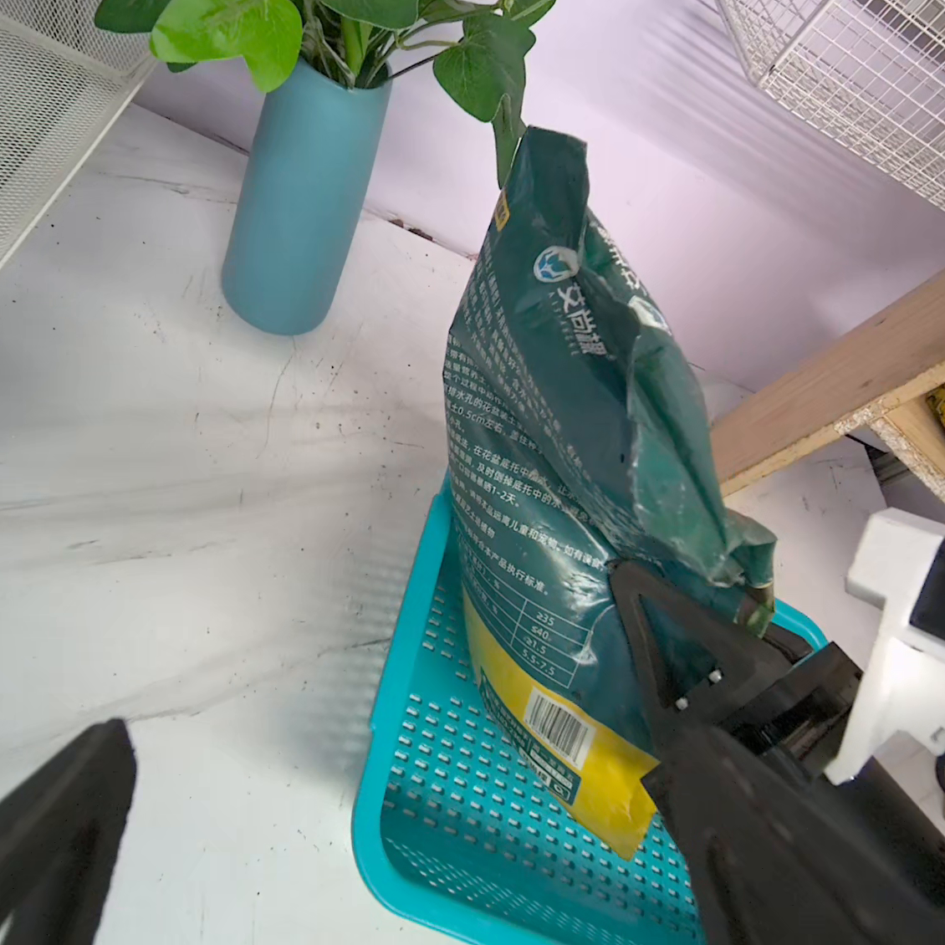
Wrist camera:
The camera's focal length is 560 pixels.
Measured from the fingertips, the blue pot located at column 315, row 144 is 0.353 m away.
The lateral and vertical move bringing the gripper in line with the teal basket located at column 477, row 858 is 0.038 m to the right and 0.292 m down.
For the fingertips to be even with the tall dark green fertilizer bag located at column 577, row 419, the arm must advance 0.158 m.
In the left-right direction, the tall dark green fertilizer bag located at column 577, row 419 is displaced from the claw by 0.070 m to the right.
The fingertips would draw even with the teal basket located at column 477, row 858 after a forward move of 0.142 m.
